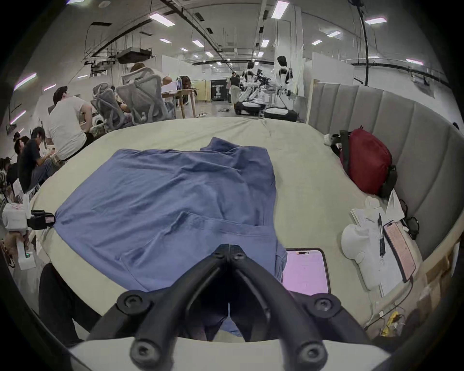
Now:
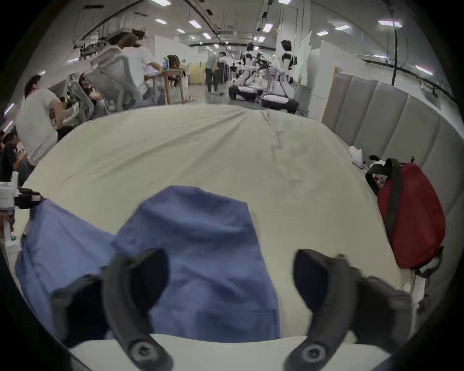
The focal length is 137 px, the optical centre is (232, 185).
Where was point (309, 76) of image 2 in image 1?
[305, 87]
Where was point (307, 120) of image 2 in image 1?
[297, 123]
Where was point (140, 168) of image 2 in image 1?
[192, 145]
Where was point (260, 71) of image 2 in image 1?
[261, 86]
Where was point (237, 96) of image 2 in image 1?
[242, 111]
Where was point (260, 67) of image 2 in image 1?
[261, 83]
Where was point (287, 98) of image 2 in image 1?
[287, 110]
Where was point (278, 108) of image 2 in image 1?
[279, 119]
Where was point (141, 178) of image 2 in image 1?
[194, 148]
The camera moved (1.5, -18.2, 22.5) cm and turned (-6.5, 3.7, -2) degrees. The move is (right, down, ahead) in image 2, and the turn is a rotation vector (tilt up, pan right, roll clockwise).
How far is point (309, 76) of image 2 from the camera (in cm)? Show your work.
Same point in image 1: (305, 87)
Lens distortion: too large to triangulate
Depth by eye ≈ 196.2 cm
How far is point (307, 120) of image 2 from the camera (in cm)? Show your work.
Same point in image 1: (297, 123)
Lens distortion: too large to triangulate
Depth by eye ≈ 61.6 cm
